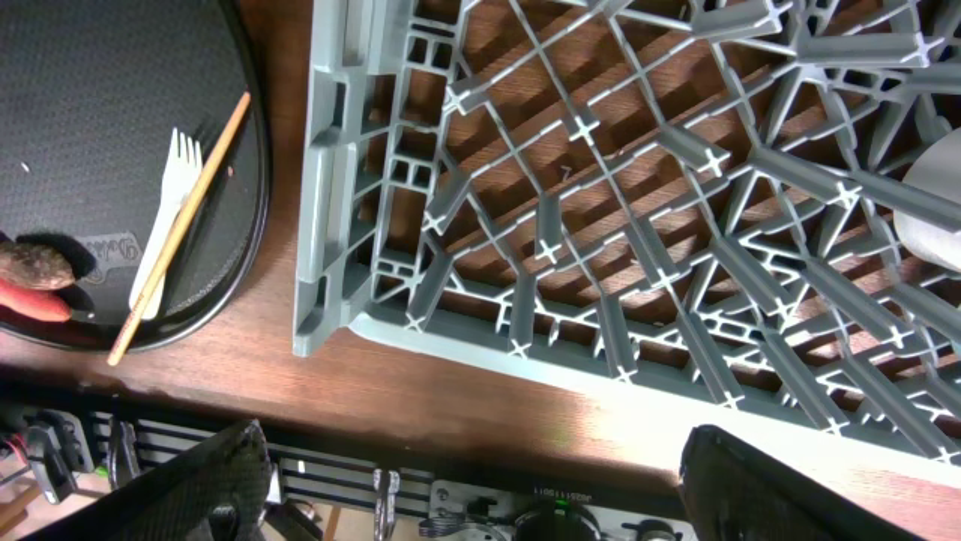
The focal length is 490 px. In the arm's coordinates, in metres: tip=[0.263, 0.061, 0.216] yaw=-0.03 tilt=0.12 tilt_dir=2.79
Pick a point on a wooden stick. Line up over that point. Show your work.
Wooden stick: at (212, 166)
Going straight down, the gripper lands at: (521, 189)
Error right in the picture ≈ -0.197 m
Error up in the picture ≈ 0.011 m
Picture right, in the arm's axes = (cos(yaw), sin(yaw)) = (cos(-0.03), sin(-0.03)) = (1.000, -0.030)
Picture up, in the arm's axes = (-sin(yaw), cos(yaw)) = (0.030, 1.000)
Move = error right × picture right + error up × picture up = -0.197 × (1.000, -0.030) + 0.011 × (0.030, 1.000) = (-0.197, 0.017) m
Goal = tip + move = (0.263, 0.061) + (-0.197, 0.017) = (0.066, 0.078) m
Distance to move = √((-0.197)² + 0.017²) = 0.198 m
Lined up before the move (within 0.02 m)? 0.198 ≥ 0.02, so no
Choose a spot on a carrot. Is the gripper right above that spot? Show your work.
Carrot: at (35, 302)
Going straight down, the gripper lands at: (521, 189)
Error right in the picture ≈ -0.360 m
Error up in the picture ≈ -0.095 m
Picture right, in the arm's axes = (cos(yaw), sin(yaw)) = (cos(-0.03), sin(-0.03)) = (1.000, -0.030)
Picture up, in the arm's axes = (-sin(yaw), cos(yaw)) = (0.030, 1.000)
Move = error right × picture right + error up × picture up = -0.360 × (1.000, -0.030) + (-0.095) × (0.030, 1.000) = (-0.363, -0.084) m
Goal = tip + move = (0.263, 0.061) + (-0.363, -0.084) = (-0.100, -0.023) m
Distance to move = √((-0.363)² + (-0.084)²) = 0.373 m
Lined up (within 0.02 m)? 0.373 ≥ 0.02, so no
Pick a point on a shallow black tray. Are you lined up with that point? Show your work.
Shallow black tray: at (122, 68)
Going straight down, the gripper lands at: (521, 189)
Error right in the picture ≈ -0.252 m
Error up in the picture ≈ 0.069 m
Picture right, in the arm's axes = (cos(yaw), sin(yaw)) = (cos(-0.03), sin(-0.03)) = (1.000, -0.030)
Picture up, in the arm's axes = (-sin(yaw), cos(yaw)) = (0.030, 1.000)
Move = error right × picture right + error up × picture up = -0.252 × (1.000, -0.030) + 0.069 × (0.030, 1.000) = (-0.250, 0.077) m
Goal = tip + move = (0.263, 0.061) + (-0.250, 0.077) = (0.013, 0.138) m
Distance to move = √((-0.250)² + 0.077²) = 0.262 m
Lined up (within 0.02 m)? 0.262 ≥ 0.02, so no
